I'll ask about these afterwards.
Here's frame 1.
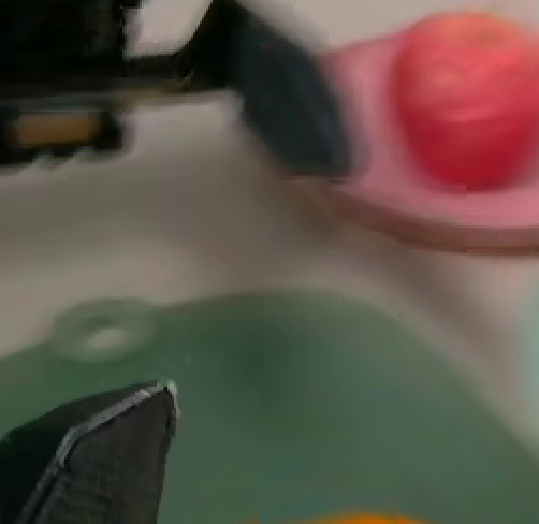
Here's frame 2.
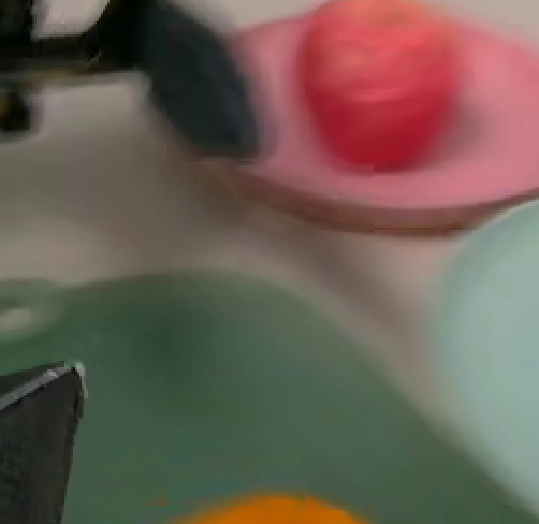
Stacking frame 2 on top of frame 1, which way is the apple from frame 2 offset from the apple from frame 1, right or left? Left
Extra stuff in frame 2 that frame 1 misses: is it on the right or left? Right
